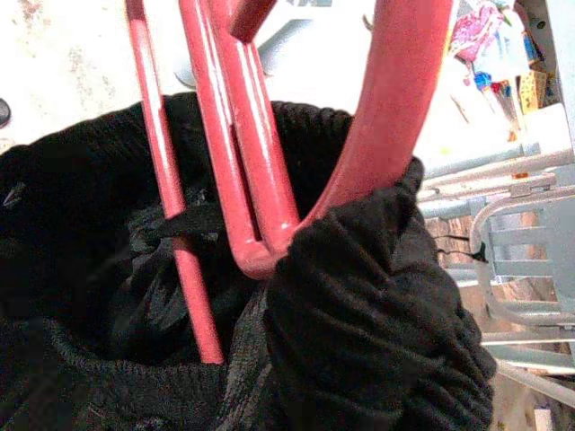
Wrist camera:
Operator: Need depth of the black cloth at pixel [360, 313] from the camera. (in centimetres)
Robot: 6.0 cm
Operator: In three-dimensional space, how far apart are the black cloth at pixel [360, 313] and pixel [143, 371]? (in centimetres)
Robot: 6.7 cm
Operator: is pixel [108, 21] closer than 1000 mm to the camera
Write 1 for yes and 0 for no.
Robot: 1
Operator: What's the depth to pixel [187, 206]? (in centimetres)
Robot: 12.0 cm
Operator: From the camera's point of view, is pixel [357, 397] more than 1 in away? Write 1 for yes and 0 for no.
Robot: 1
